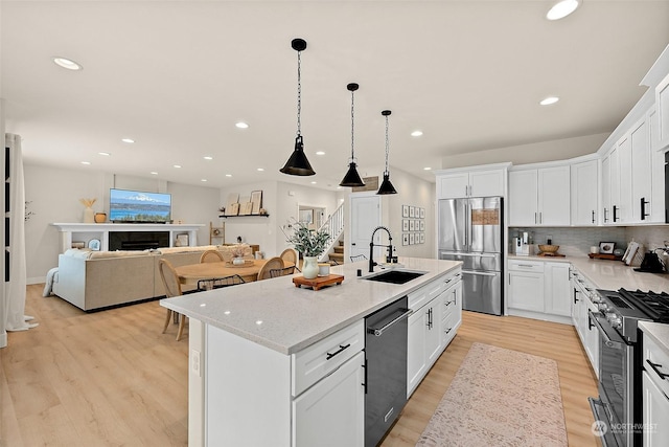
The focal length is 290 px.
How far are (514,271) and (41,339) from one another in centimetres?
637

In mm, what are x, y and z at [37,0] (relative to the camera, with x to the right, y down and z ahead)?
(-1828, -1369, 1762)

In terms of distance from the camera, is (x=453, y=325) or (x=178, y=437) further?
(x=453, y=325)

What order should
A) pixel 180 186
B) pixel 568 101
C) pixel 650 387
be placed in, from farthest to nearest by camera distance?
pixel 180 186 > pixel 568 101 > pixel 650 387

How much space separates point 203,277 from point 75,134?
3304 mm

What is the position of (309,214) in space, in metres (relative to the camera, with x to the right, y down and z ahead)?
(-0.98, -0.38, 11.48)

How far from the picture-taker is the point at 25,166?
6730 millimetres

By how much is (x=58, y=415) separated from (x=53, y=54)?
9.13ft

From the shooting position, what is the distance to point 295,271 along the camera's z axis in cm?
441

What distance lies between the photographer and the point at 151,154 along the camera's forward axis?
18.3ft

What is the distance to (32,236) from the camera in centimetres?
680

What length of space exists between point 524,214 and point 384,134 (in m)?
2.52

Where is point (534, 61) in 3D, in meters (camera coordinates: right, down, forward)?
(1.64, -1.33, 2.35)

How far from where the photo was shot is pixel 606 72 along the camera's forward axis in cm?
252

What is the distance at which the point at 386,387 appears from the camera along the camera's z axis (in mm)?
1798

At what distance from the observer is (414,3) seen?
176 cm

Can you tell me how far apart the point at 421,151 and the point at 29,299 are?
766cm

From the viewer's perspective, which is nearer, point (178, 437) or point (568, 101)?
point (178, 437)

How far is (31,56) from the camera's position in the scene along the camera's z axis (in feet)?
7.64

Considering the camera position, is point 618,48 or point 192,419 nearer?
point 192,419

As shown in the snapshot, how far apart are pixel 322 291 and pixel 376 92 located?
209cm

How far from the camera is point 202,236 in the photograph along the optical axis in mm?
10047

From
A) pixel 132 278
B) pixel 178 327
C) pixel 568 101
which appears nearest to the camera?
pixel 568 101
